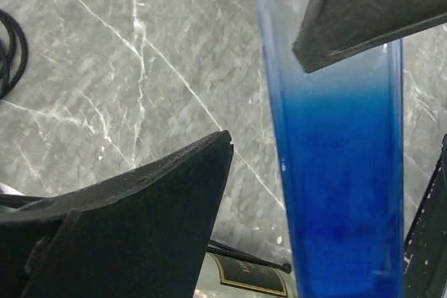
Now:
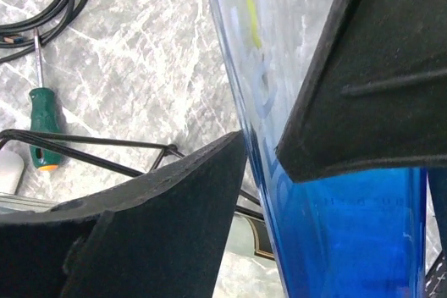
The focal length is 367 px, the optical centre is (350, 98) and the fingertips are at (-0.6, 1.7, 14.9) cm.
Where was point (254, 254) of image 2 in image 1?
[220, 284]
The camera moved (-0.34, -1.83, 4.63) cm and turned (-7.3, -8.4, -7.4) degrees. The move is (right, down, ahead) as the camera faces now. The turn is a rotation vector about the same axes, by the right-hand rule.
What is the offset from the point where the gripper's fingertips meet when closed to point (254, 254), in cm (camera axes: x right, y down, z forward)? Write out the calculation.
Same point in image 1: (220, 284)
Lens distortion: small
Without the rotation = (220, 284) rotated by (7.3, 8.4, 7.4) degrees = (265, 209)
Disparity in y = 209 − 254 = -45 px
Pixels from centre = 209 − 98 = 111 px
Depth = (focal length × move down − pixels from centre × move ahead) ÷ disparity = (367 × (-1.83) − 111 × 4.63) ÷ (-45) = (-671.61 − 513.93) ÷ (-45) = -1185.54 ÷ (-45) = 26.3 cm
Right of the camera = (x − centre x) × depth ÷ focal length = (254 − 350) × 26.3 ÷ 367 = -6.9 cm
Down from the camera = (y − centre y) × depth ÷ focal length = (254 − 98) × 26.3 ÷ 367 = 11.2 cm
Offset = (right, down, depth) − fingertips = (-6.9, 11.2, 26.3) − (-0.6, 1.7, 14.9) = (-6.3, 9.5, 11.4) cm
Would closing now pinch that exact spot? no
